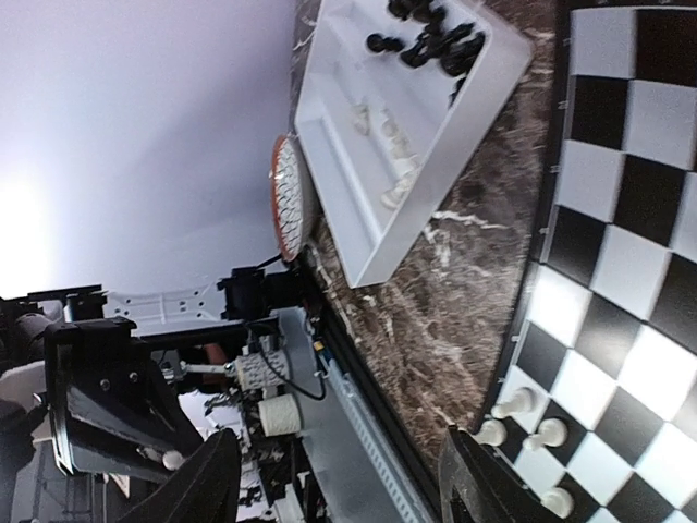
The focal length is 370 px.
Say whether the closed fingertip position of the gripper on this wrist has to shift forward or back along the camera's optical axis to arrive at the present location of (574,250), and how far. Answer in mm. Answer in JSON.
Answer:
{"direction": "forward", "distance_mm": 58}

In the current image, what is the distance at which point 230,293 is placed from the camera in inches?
22.09

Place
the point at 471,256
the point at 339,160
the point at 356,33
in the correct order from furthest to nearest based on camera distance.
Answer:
the point at 339,160 → the point at 356,33 → the point at 471,256

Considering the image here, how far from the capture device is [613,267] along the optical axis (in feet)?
0.432

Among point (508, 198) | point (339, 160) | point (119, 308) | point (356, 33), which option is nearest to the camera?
point (508, 198)

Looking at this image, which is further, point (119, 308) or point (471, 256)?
point (119, 308)

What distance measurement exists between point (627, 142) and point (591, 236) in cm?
4.6

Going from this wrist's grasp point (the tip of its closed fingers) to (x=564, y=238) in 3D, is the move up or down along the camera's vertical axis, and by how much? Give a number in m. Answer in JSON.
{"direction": "up", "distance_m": 0.064}

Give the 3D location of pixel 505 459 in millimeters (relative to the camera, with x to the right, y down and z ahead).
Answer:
(108, 127, 202)

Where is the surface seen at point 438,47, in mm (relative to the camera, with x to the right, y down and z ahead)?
(70, -151, 227)

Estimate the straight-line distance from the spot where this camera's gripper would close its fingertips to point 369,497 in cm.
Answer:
48.0

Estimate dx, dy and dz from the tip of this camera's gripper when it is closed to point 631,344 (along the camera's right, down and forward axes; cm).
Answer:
(12.6, -1.6, 3.1)

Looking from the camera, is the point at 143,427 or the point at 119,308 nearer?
the point at 143,427

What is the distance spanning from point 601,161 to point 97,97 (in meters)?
0.742

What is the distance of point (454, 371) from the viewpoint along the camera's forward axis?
0.914 feet

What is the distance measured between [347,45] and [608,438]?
14.69 inches

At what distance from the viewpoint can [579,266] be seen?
0.150 metres

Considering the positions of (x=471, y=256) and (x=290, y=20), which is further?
(x=290, y=20)

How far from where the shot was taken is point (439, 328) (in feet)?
0.965

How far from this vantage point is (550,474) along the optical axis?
0.542 ft

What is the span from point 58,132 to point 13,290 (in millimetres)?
404

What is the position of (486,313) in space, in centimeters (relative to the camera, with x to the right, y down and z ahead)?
(10.0, 3.4, 23.9)

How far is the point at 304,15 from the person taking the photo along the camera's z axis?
0.516 m

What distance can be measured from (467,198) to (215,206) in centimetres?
61.7

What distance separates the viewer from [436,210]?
281mm

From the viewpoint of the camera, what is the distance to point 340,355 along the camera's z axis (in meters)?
0.523

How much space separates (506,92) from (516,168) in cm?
4.6
